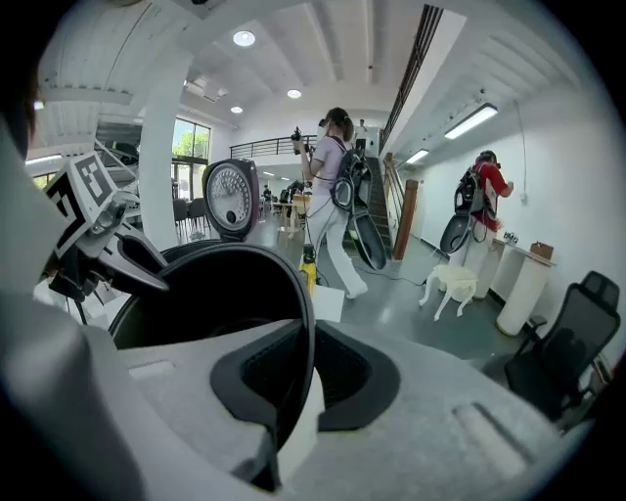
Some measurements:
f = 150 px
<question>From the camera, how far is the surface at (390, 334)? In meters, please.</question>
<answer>0.93</answer>
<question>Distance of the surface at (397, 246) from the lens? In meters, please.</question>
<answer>2.22</answer>
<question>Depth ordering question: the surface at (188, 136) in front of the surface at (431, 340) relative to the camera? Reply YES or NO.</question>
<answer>NO.</answer>
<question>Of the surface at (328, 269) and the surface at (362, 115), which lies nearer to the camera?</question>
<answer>surface at (328, 269)</answer>
